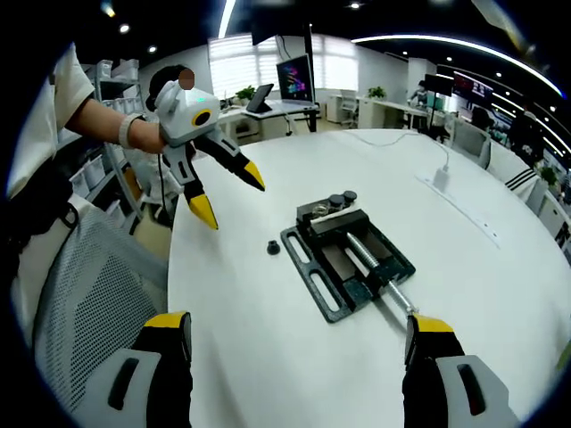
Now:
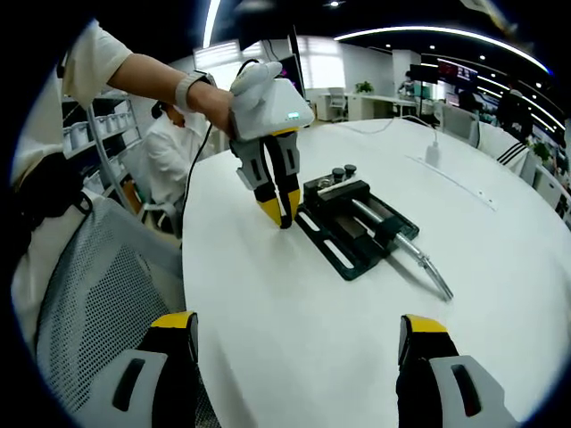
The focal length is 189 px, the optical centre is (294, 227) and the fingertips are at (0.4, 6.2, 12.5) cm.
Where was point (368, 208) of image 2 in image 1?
[363, 246]
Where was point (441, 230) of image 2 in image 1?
[438, 270]
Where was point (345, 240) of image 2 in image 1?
[334, 279]
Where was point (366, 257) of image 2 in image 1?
[353, 301]
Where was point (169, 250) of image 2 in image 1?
[155, 263]
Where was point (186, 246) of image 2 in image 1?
[172, 262]
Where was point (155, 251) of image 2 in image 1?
[142, 264]
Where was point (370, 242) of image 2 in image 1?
[360, 286]
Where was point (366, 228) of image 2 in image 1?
[357, 267]
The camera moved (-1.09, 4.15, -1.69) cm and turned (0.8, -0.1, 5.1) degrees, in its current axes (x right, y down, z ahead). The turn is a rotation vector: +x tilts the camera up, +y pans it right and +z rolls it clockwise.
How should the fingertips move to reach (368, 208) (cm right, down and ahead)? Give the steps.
Same point in image 1: (363, 246)
Lens distortion: too large to triangulate
Depth by eye ≈ 22.6 cm
Right of the camera ≈ 9.3 cm
Down from the camera ≈ -2.4 cm
Offset = (right, down, depth) − fingertips = (9.3, -2.4, 22.6) − (0.4, 6.2, 12.5) = (8.9, -8.6, 10.1) cm
Between the fingers? no
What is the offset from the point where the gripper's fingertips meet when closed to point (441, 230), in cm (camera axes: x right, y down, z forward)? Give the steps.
Same point in image 1: (438, 270)
Lens distortion: too large to triangulate
Depth by eye ≈ 22.8 cm
Right of the camera ≈ 22.6 cm
Down from the camera ≈ 0.5 cm
Offset = (right, down, depth) − fingertips = (22.6, 0.5, 22.8) − (0.4, 6.2, 12.5) = (22.2, -5.7, 10.3) cm
Between the fingers? no
